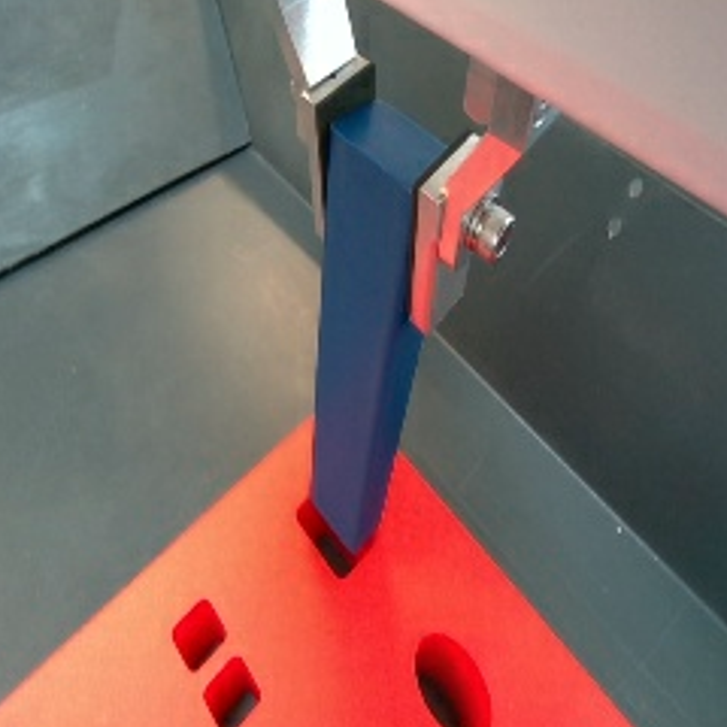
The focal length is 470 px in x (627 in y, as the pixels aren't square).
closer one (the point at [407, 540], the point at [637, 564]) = point at [407, 540]
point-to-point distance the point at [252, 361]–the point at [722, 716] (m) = 0.32
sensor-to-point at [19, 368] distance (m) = 0.32
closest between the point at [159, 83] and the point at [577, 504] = point at [577, 504]
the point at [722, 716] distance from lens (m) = 0.26
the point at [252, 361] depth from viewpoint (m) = 0.34
